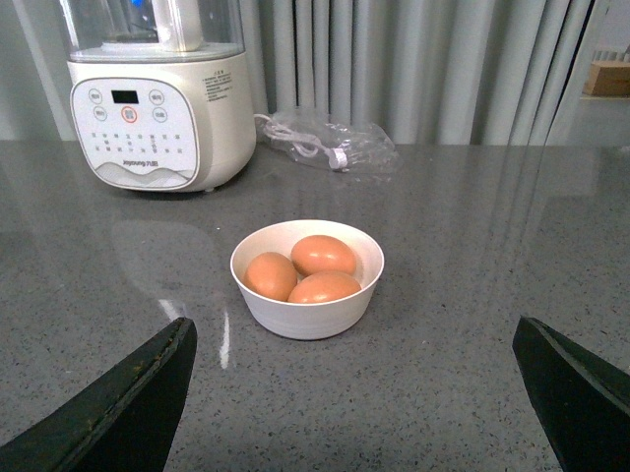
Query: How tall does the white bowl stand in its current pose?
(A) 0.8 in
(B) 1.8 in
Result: B
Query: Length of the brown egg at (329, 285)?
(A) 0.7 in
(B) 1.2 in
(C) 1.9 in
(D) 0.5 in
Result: C
